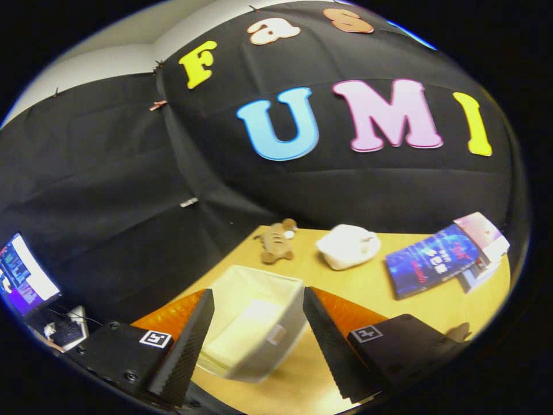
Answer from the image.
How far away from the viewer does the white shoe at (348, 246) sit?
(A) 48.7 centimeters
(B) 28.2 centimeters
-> A
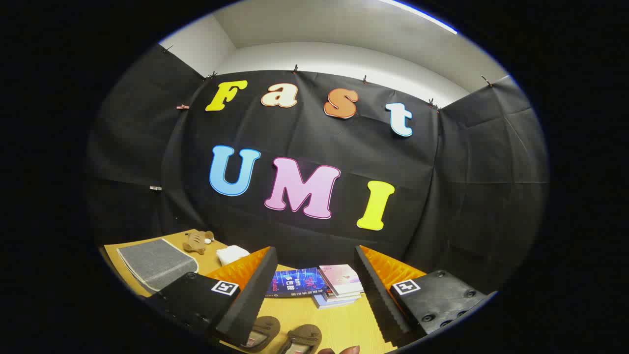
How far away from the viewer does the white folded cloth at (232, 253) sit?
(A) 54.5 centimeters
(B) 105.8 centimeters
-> A
